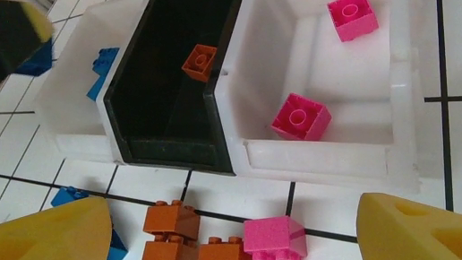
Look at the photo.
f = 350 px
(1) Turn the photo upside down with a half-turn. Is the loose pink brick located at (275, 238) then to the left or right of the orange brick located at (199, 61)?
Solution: left
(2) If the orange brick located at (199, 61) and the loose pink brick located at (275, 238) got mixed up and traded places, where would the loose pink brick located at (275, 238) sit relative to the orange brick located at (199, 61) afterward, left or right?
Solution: left
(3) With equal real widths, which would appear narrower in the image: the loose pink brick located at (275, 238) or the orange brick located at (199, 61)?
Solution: the orange brick
